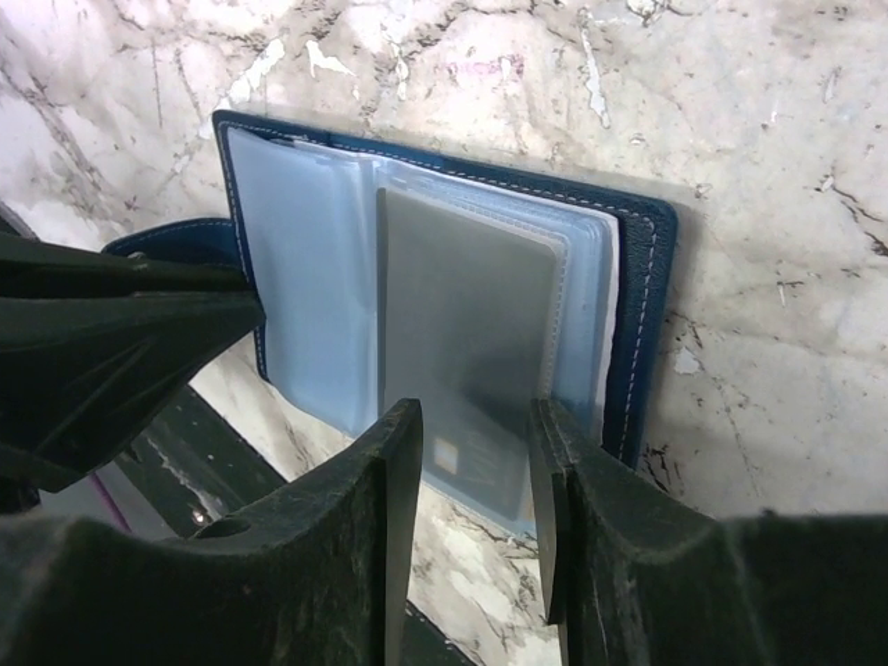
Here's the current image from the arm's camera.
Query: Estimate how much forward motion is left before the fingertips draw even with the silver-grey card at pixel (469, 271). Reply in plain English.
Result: The silver-grey card at pixel (469, 271) lies ahead of the gripper tips, along the gripper axis, by 1.1 in.
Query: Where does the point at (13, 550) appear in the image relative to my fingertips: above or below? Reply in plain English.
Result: The point at (13, 550) appears below the fingertips in the image.
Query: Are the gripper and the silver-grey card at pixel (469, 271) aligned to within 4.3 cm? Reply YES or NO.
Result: YES
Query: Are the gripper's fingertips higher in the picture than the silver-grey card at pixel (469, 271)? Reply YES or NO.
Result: NO.
